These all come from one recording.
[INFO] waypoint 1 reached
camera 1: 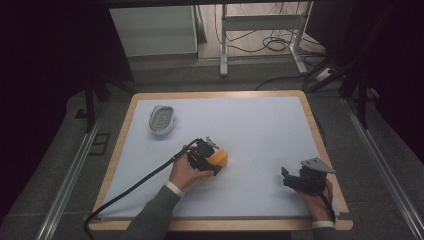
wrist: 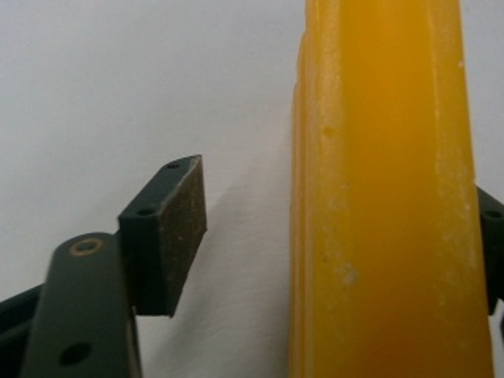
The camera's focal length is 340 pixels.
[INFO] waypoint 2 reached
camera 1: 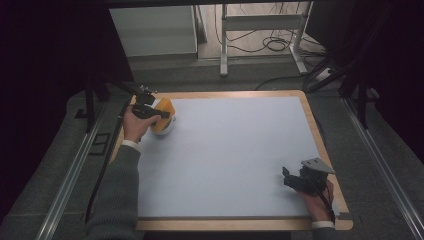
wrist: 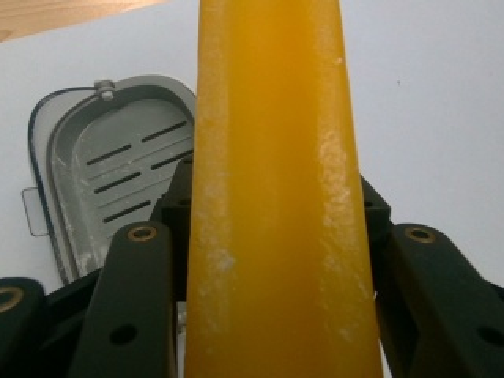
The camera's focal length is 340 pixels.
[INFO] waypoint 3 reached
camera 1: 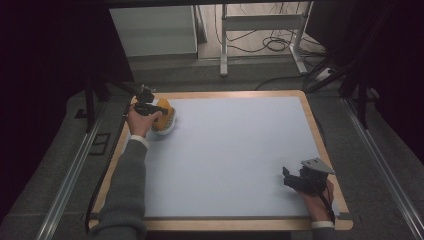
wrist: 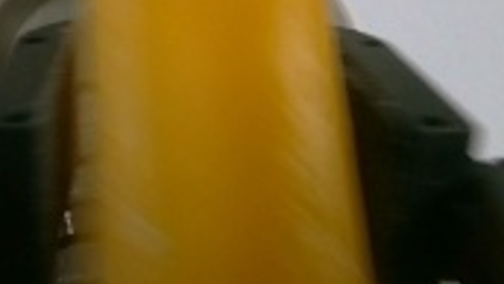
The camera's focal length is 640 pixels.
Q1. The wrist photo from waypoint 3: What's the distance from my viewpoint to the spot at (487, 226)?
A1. 7.5 centimetres

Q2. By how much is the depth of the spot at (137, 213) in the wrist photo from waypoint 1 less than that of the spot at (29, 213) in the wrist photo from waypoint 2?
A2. 10.6 centimetres

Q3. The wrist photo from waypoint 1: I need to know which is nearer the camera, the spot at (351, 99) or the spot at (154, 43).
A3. The spot at (351, 99)

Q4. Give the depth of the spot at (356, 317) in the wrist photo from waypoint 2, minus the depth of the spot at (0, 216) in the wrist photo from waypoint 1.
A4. -6.6 centimetres

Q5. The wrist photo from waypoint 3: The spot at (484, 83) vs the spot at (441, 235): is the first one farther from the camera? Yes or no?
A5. Yes

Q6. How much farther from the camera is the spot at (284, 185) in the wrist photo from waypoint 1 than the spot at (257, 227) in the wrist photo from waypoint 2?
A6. 5.8 centimetres

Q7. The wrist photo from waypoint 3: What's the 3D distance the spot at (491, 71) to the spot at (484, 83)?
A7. 0.5 centimetres

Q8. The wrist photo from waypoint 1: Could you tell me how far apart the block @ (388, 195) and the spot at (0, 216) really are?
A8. 13.8 centimetres

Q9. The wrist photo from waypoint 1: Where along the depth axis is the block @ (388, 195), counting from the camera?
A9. 5.9 centimetres

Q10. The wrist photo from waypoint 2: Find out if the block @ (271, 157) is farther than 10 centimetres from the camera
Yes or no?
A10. No

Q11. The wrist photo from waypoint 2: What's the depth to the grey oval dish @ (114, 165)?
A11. 17.2 centimetres

